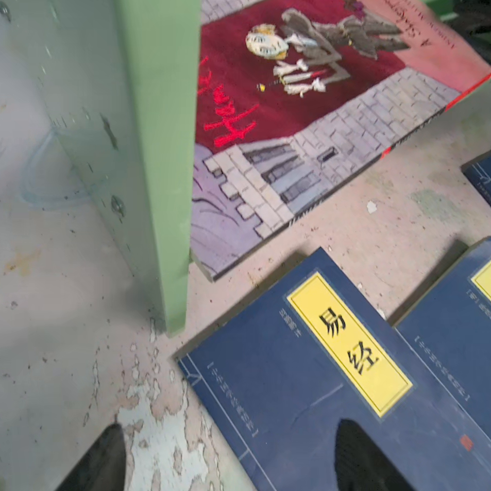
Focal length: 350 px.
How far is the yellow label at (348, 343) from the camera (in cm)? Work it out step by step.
Physical size ≈ 2.9 cm
Endpoints: (332, 357), (366, 329)
Apparent size = √((366 - 332)² + (357 - 329)²) = 44 px
Distance = focal length × physical size / apparent size = 350 × 2.9 / 44 = 23.1 cm
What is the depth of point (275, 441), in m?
0.212
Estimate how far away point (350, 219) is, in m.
0.299
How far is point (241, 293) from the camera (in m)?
0.260
